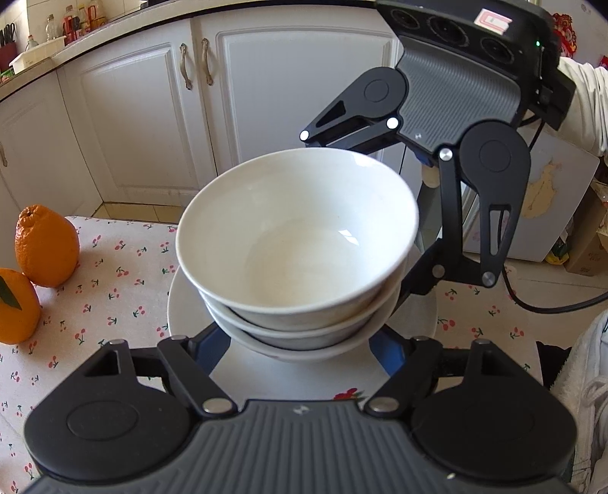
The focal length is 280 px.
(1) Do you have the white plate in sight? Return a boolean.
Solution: True
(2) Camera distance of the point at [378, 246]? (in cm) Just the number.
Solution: 13.8
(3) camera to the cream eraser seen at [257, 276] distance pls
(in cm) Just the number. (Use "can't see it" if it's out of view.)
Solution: can't see it
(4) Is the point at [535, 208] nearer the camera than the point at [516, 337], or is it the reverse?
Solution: point at [516, 337]
